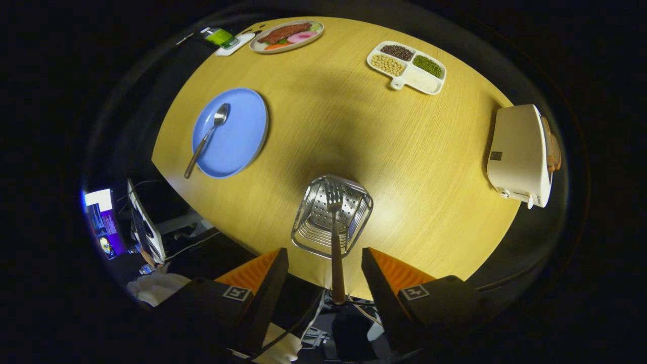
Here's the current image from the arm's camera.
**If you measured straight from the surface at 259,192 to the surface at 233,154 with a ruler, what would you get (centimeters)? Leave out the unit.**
10.3

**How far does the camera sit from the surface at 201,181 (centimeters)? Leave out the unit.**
30.8

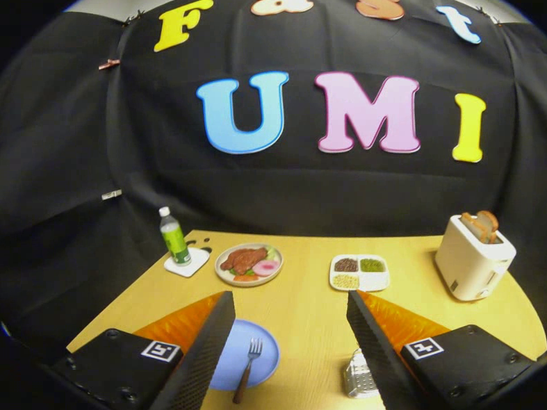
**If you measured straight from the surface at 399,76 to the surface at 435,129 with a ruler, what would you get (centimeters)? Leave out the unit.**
24.4

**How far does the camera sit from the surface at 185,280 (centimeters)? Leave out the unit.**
60.4

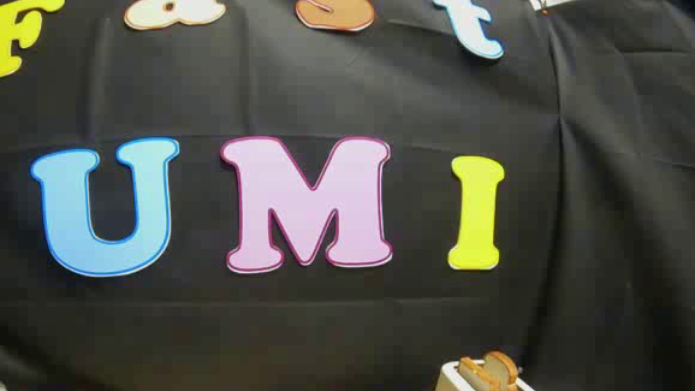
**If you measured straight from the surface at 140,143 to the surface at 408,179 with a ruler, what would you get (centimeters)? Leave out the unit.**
57.4

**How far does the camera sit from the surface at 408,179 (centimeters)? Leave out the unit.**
87.9

